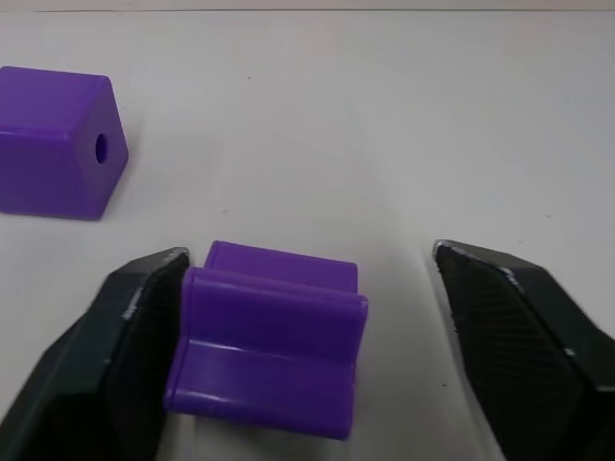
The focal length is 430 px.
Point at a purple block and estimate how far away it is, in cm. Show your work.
Position in the image: (271, 334)
Edge pixels: (180, 324), (358, 353)
Apparent size = √((358 − 180)² + (353 − 324)²) = 180 px
Actual size ≈ 3.1 cm
Depth = focal length × actual size ÷ apparent size = 430 × 3.1 ÷ 180 = 7.4 cm
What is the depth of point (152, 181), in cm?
12.0
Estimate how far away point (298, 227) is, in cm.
11.1
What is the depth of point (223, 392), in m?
0.070
